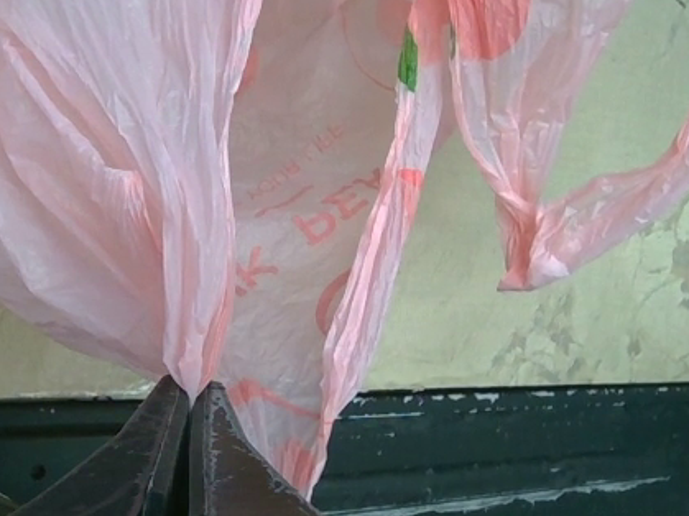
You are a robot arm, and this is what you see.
[request] So how far is pixel column 201, row 431 from pixel column 415, row 474? (Unit: cm) Roughly is fine. Don't use digits.
[reply] thirty-one centimetres
[request] What's the depth of pixel column 594, row 138 in this frame? (Unit: cm) Roughly is fine. Don't use digits.
[reply] forty-seven centimetres
[request] What's the depth to pixel column 344, row 442? (Unit: cm) Roughly is fine. Don't use digits.
[reply] thirty-seven centimetres
[request] Work out how much farther pixel column 652, row 365 lies from the camera than pixel column 201, row 431 does. (Unit: cm) Roughly is fine. Don't use digits.
[reply] forty centimetres
[request] How far into the scene is pixel column 415, row 474, counting from the camera? (Unit: cm) Roughly is fine. Don't use digits.
[reply] forty centimetres
[request] Which of these is closer to the viewer: pixel column 51, row 398 or pixel column 566, row 515?
[reply] pixel column 51, row 398
